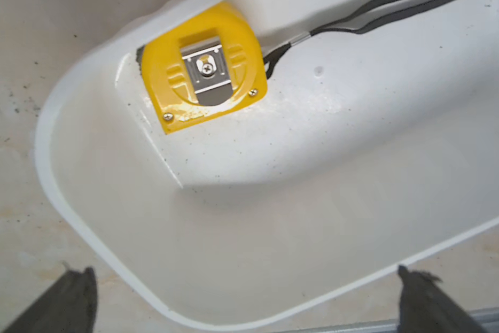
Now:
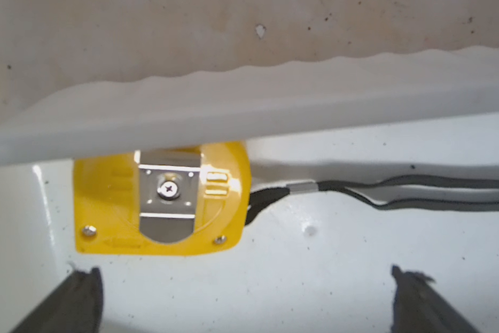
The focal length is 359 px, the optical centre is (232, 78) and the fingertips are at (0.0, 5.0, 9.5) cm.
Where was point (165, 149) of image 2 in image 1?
[194, 39]
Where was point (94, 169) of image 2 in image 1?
[155, 73]
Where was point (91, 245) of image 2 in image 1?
[173, 125]
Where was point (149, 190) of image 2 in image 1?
[194, 73]
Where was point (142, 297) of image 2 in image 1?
[220, 160]
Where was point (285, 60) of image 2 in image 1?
out of view
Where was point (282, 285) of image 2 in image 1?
[313, 116]
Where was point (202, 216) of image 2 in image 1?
[235, 79]
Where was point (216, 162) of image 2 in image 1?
[230, 37]
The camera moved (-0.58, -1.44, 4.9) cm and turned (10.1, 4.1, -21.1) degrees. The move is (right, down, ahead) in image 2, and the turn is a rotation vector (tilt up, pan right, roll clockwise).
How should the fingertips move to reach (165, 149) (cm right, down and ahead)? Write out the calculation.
In image 1: (194, 39)
Lens distortion: small, but non-square pixels can throw off triangulation
Estimated depth ≈ 10.4 cm
Right of the camera ≈ -1.9 cm
Down from the camera ≈ 1.9 cm
From the fingertips = (right, down, depth) − fingertips = (-1.9, 1.9, 10.4) − (0.0, 5.0, 9.5) = (-1.9, -3.1, 0.9) cm
Between the fingers? no
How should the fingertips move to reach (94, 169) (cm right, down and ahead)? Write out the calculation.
In image 1: (155, 73)
Lens distortion: small, but non-square pixels can throw off triangulation
Estimated depth ≈ 10.6 cm
Right of the camera ≈ -4.1 cm
Down from the camera ≈ 2.5 cm
From the fingertips = (right, down, depth) − fingertips = (-4.1, 2.5, 10.6) − (0.0, 5.0, 9.5) = (-4.1, -2.5, 1.1) cm
Between the fingers? no
